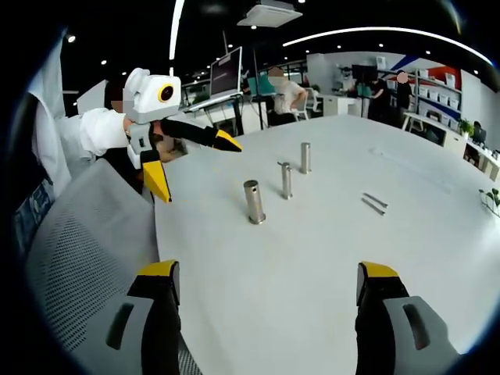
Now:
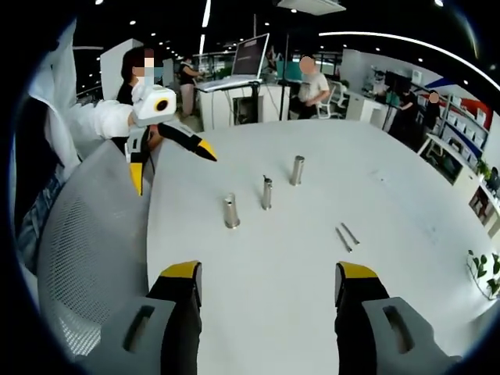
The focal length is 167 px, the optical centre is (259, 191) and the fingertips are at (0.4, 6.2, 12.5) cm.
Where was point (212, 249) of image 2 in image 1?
[243, 248]
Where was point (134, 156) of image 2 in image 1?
[145, 155]
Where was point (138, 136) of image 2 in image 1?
[143, 134]
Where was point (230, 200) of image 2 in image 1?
[255, 186]
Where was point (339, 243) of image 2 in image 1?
[369, 209]
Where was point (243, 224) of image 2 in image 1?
[269, 218]
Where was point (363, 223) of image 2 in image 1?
[383, 190]
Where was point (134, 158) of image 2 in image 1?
[146, 158]
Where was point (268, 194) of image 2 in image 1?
[288, 180]
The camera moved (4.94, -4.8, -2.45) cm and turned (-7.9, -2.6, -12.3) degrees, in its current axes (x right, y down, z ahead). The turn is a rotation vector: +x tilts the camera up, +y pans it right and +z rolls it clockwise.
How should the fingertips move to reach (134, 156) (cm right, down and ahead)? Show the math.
In image 1: (145, 155)
Lens distortion: too large to triangulate
Estimated depth ≈ 18.7 cm
Right of the camera ≈ -18.1 cm
Down from the camera ≈ -5.1 cm
Offset = (right, down, depth) - fingertips = (-18.1, -5.1, 18.7) - (0.4, 6.2, 12.5) = (-18.5, -11.3, 6.2) cm
Between the fingers? no
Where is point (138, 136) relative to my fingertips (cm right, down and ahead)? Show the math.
In image 1: (143, 134)
Lens distortion: too large to triangulate
Estimated depth ≈ 20.6 cm
Right of the camera ≈ -19.6 cm
Down from the camera ≈ -9.0 cm
Offset = (right, down, depth) - fingertips = (-19.6, -9.0, 20.6) - (0.4, 6.2, 12.5) = (-20.0, -15.2, 8.1) cm
Between the fingers? no
